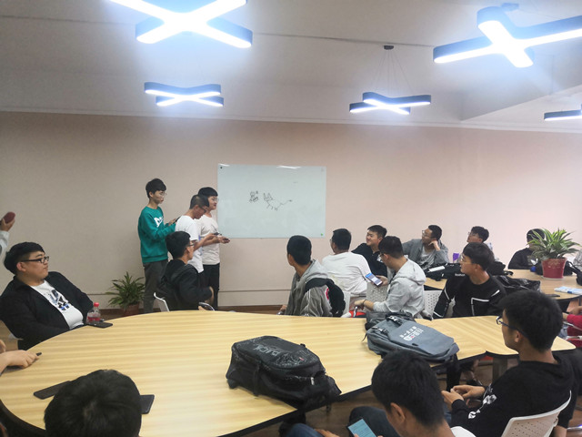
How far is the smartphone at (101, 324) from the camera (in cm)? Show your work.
Edge pixels: (87, 322), (111, 326)
Real size parallel to the image plane ≈ 15.4 cm
Apparent size = √((111 − 87)² + (326 − 322)²) = 24 px
Focal length ≈ 450 px
Depth = focal length × real size / apparent size = 450 × 15.4 / 24 = 288.8 cm
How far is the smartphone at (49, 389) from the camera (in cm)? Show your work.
Edge pixels: (33, 394), (70, 381)
Real size parallel to the image plane ≈ 17.2 cm
Apparent size = √((70 − 33)² + (394 − 381)²) = 39 px
Depth = focal length × real size / apparent size = 450 × 17.2 / 39 = 198.5 cm
